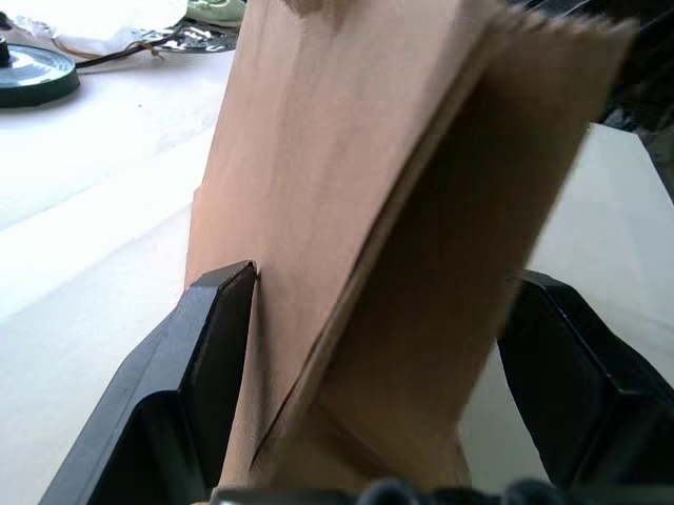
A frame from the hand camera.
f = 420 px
The distance from the camera to pixel (390, 469) is 3.2 inches.
A straight line from pixel (290, 349) to pixel (39, 424) would be 4.6 inches long.
In terms of distance to the camera, between pixel (39, 424) and pixel (209, 326) the larger belongs to pixel (39, 424).
Along the camera's viewing axis, pixel (468, 352) is 2.9 inches out.
As far as I can tell, pixel (290, 349) is 2.9 inches from the camera.
From the camera's viewpoint, the farther of pixel (318, 51) and pixel (45, 167) is pixel (45, 167).
The Euclidean distance from pixel (318, 51) to pixel (390, 469) measures 3.5 inches.
